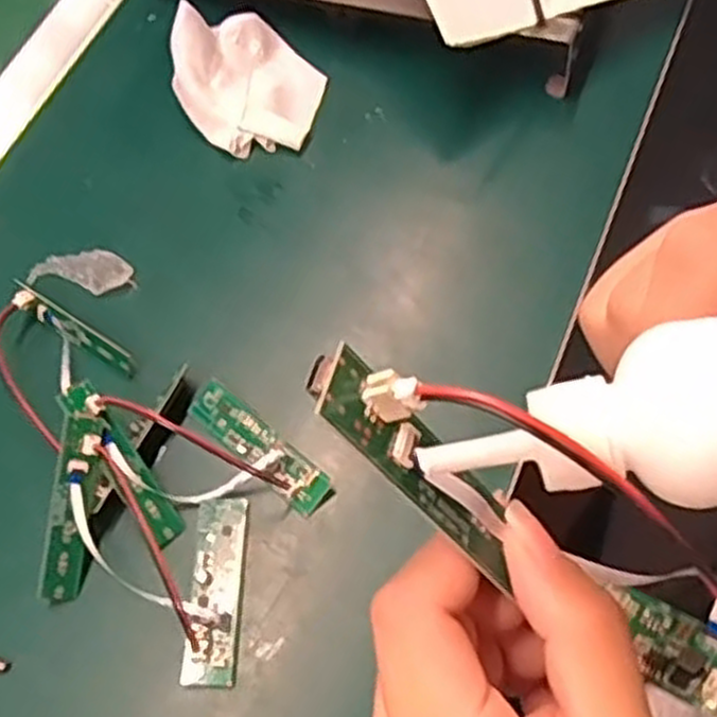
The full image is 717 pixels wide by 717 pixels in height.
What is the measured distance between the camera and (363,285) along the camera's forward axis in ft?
1.508

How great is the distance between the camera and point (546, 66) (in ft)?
1.667

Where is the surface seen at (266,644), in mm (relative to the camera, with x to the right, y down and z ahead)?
(-41, 129, 378)

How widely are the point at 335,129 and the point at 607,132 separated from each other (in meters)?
0.157

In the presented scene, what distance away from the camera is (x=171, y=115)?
1.679 feet

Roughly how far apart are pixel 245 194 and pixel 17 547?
0.227 metres

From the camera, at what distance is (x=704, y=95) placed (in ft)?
4.566

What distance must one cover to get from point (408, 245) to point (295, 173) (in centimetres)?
8.2

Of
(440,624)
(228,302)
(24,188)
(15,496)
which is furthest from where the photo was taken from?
(24,188)

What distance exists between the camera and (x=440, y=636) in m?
0.167

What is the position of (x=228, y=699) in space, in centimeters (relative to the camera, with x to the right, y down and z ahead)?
(-5.7, 14.9, 36.7)

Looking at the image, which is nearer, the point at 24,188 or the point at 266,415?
the point at 266,415

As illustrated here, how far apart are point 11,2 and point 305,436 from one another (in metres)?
1.211

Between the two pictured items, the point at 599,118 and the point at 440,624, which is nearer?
the point at 440,624

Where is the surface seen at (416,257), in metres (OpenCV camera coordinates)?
(0.032, -0.055, 0.466)

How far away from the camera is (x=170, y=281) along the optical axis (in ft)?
1.523

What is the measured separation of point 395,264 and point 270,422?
4.54 inches

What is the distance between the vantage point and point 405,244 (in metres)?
0.471

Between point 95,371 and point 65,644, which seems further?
point 95,371

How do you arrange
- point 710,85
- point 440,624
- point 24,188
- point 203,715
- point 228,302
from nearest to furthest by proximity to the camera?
1. point 440,624
2. point 203,715
3. point 228,302
4. point 24,188
5. point 710,85

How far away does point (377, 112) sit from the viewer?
1.673 feet

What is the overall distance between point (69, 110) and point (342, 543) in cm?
32.4

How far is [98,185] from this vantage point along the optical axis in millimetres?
496
